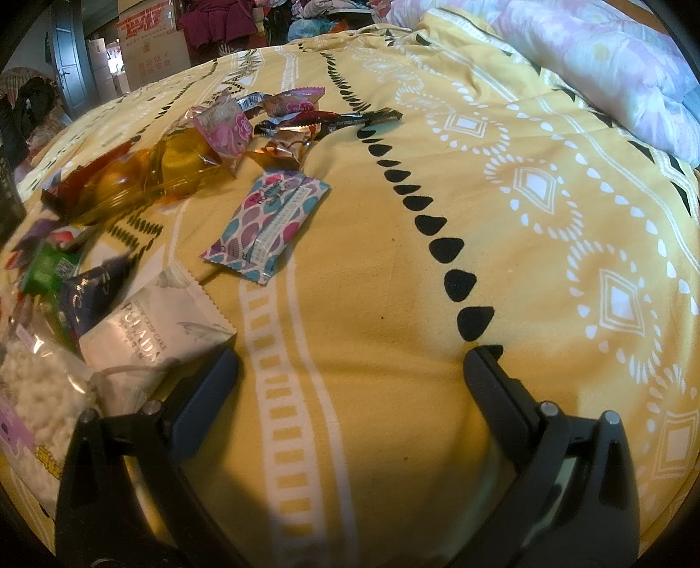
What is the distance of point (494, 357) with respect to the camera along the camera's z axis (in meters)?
0.096

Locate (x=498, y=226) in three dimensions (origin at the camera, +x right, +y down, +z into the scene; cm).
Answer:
(8.4, -2.8, 12.9)

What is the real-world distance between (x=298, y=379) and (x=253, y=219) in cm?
8.1

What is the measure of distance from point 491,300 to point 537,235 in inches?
2.30

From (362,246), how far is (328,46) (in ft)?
2.878

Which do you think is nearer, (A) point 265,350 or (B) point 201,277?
(A) point 265,350

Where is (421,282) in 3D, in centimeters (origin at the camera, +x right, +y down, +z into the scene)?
(3.3, 0.2, 11.4)

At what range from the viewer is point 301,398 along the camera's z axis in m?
0.089

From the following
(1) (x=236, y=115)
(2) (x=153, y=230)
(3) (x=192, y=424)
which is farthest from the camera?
(1) (x=236, y=115)

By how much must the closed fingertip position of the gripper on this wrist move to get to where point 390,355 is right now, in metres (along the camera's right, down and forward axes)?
(0.016, -0.007, -0.030)

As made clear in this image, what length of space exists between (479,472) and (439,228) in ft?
0.376

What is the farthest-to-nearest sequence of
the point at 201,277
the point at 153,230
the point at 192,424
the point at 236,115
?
the point at 236,115
the point at 153,230
the point at 201,277
the point at 192,424

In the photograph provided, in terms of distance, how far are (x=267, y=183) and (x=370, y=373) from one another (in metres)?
0.116

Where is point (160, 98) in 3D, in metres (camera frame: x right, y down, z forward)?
(-0.405, -0.390, 0.384)

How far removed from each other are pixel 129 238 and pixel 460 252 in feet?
0.672

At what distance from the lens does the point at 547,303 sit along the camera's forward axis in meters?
0.103

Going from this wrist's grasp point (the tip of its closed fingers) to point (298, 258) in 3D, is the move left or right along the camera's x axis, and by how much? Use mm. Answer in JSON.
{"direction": "left", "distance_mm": 23}

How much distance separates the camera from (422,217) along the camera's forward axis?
0.449ft

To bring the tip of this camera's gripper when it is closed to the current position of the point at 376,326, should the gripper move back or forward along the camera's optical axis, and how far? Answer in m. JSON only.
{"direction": "back", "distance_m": 0.025}

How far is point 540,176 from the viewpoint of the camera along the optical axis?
0.479ft

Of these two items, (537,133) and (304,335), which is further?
(537,133)

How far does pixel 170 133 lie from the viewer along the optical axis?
15.0 centimetres

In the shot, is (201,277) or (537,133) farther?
(537,133)

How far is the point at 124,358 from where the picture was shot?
7.8 cm

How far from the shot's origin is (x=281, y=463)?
0.075 meters

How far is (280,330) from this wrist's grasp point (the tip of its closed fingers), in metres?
0.041

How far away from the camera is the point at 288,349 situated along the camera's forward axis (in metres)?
0.098
